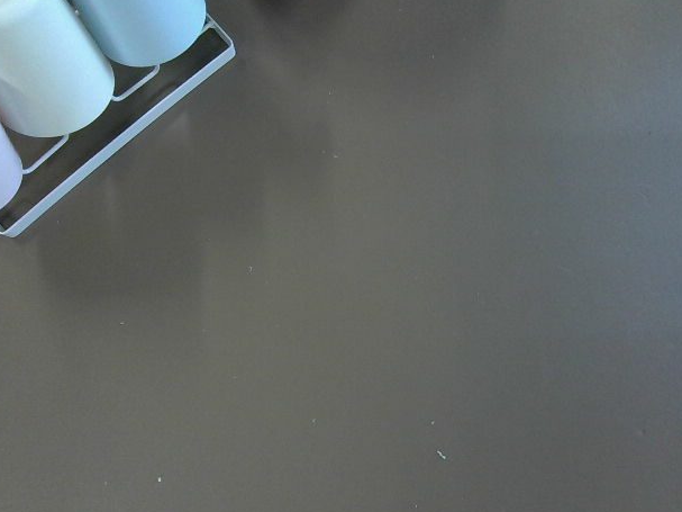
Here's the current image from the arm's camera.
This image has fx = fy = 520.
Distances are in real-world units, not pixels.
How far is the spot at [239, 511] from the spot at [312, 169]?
10.5 inches
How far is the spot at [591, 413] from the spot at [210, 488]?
11.7 inches
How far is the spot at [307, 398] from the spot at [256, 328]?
2.6 inches
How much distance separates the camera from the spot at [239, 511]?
15.1 inches
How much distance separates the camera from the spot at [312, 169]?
16.6 inches
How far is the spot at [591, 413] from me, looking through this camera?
15.9 inches
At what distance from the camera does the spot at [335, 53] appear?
17.1 inches
